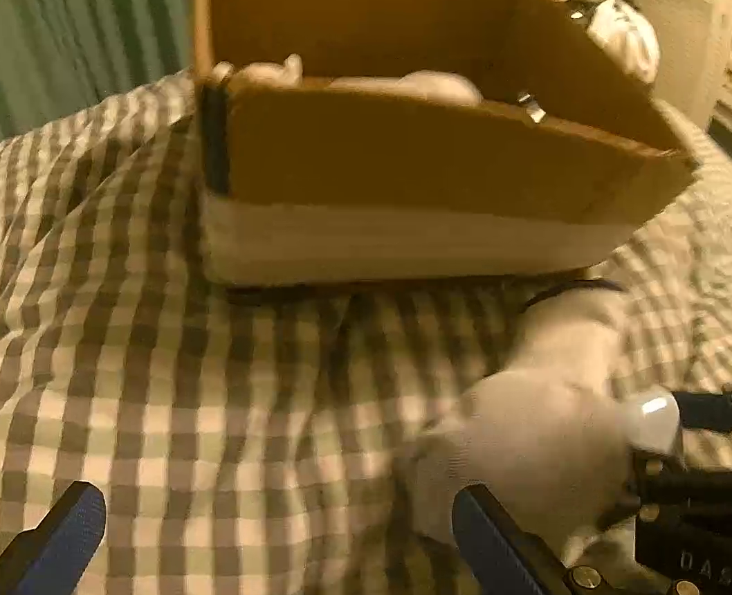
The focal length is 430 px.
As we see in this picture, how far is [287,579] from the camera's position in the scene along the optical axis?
11.6 cm

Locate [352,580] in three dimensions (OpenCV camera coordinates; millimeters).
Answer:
(-1, 98, 126)

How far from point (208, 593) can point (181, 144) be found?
233 mm

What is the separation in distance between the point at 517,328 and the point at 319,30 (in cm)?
21.5

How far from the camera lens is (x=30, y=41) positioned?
97.3 centimetres

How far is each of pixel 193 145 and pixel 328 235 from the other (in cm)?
14.4

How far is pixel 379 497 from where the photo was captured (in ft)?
0.470

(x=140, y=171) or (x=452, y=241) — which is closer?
(x=452, y=241)

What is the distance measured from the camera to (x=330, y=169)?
0.114 meters

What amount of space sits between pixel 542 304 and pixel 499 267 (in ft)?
0.130

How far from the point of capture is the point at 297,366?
16.0 centimetres

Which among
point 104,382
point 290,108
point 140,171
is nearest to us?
point 290,108

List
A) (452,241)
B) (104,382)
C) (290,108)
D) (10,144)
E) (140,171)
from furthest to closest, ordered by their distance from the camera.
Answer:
1. (10,144)
2. (140,171)
3. (452,241)
4. (104,382)
5. (290,108)

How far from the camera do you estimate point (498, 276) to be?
204 mm

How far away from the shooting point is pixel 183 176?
0.675 ft

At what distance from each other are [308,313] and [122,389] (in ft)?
0.262

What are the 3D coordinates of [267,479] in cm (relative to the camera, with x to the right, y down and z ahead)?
(-3.2, 6.2, 13.3)

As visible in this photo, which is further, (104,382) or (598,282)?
(598,282)

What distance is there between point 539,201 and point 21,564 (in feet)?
0.605

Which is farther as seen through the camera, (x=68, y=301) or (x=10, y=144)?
(x=10, y=144)

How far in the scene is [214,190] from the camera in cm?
11.4

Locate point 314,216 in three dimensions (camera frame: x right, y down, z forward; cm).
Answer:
(-1.5, -2.5, 13.1)

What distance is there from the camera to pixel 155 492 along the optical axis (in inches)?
4.31
